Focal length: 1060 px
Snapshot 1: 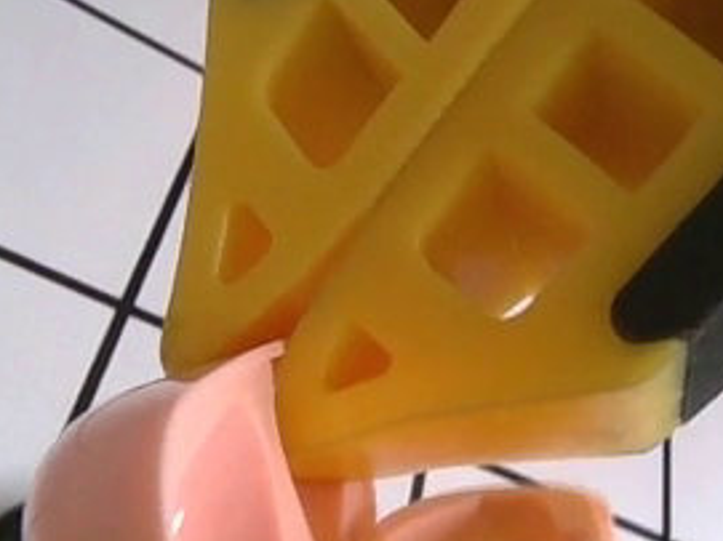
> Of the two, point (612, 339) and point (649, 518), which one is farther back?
point (649, 518)
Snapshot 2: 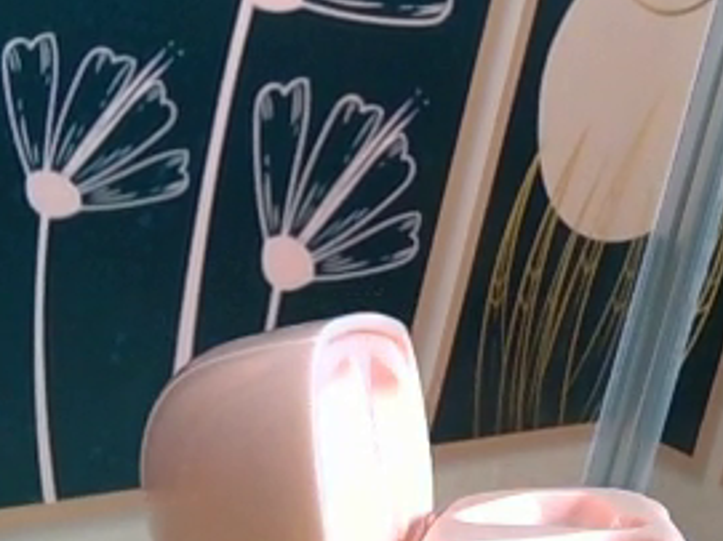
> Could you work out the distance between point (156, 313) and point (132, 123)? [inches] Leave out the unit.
4.1
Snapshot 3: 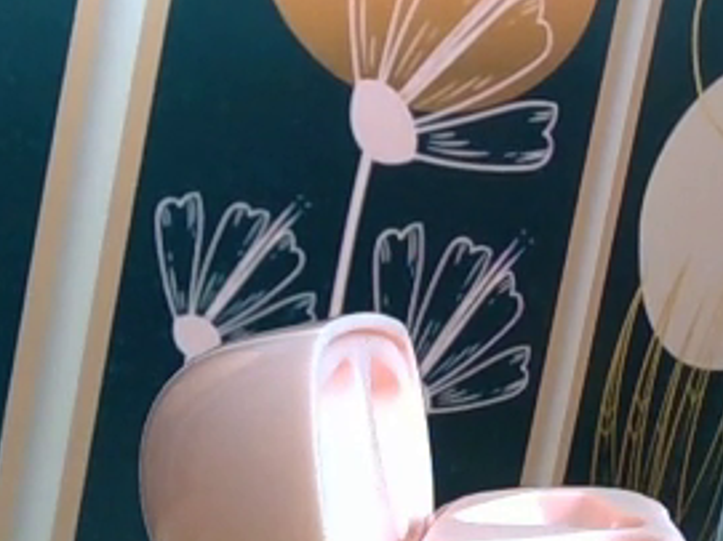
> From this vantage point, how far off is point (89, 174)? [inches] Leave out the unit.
21.1
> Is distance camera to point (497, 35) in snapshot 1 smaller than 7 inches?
Yes
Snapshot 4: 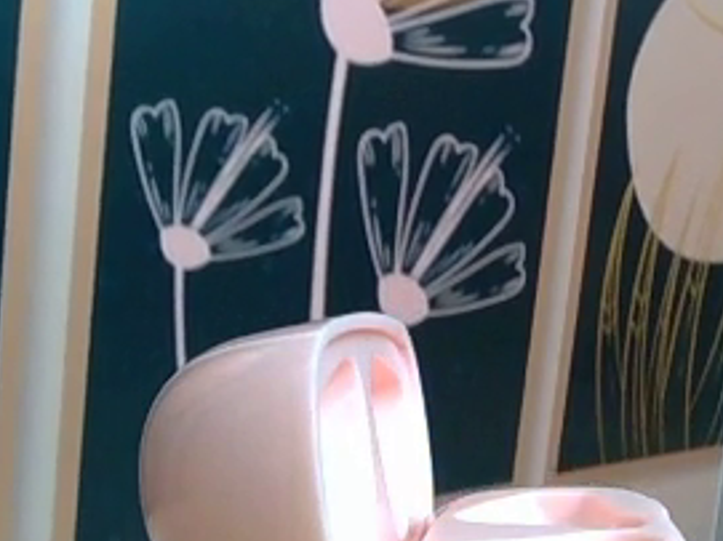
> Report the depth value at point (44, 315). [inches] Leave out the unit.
21.4
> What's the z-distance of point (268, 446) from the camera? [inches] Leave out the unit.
2.8
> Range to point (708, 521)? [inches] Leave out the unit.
35.2
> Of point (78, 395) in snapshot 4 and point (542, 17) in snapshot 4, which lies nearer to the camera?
point (78, 395) in snapshot 4
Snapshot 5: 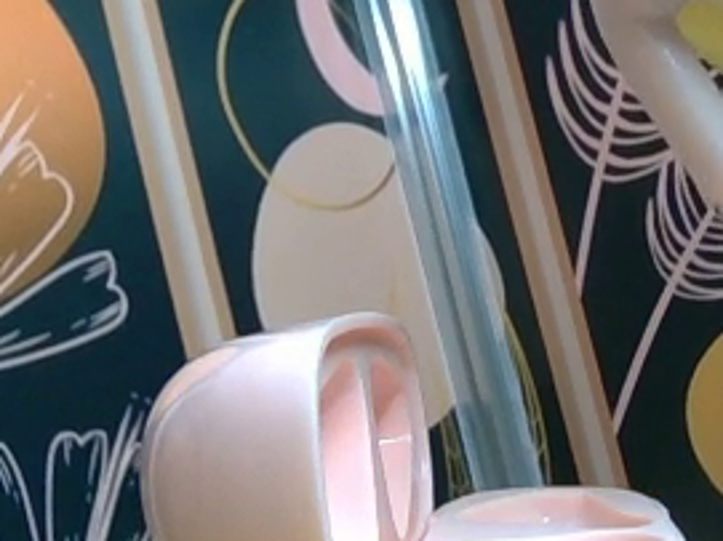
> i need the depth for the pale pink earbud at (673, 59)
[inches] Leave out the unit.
3.5
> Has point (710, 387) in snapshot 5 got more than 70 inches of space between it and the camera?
No
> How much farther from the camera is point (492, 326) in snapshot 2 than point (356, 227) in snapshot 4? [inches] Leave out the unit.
5.5
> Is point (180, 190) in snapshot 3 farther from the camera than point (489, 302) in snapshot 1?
Yes
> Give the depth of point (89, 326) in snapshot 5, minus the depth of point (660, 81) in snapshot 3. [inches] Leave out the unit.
-3.9
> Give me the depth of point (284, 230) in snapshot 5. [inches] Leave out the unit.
30.5
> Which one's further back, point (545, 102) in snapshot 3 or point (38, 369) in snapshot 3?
point (545, 102) in snapshot 3
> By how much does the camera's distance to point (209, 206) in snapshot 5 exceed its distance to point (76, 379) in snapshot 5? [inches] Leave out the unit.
4.0
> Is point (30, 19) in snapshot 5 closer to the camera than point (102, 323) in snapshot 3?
No
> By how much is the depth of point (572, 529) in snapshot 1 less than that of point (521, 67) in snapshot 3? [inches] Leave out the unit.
23.3
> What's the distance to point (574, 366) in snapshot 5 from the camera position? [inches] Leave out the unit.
33.2
